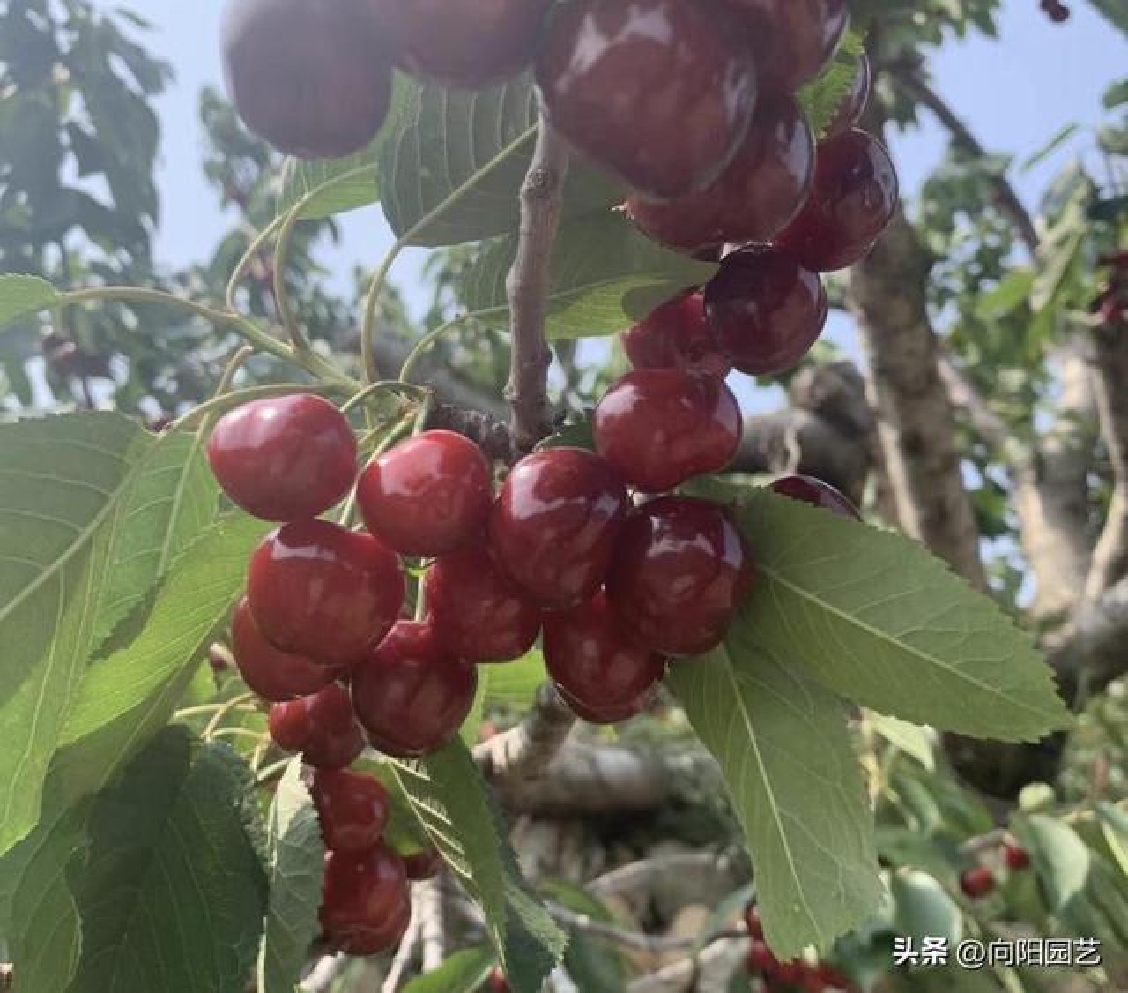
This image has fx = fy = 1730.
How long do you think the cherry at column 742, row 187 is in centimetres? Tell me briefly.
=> Maybe 2.5 cm.
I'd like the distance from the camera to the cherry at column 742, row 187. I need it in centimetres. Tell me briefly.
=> Looks like 23.6 cm.
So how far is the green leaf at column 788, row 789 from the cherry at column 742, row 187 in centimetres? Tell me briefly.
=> The distance is about 10.2 cm.
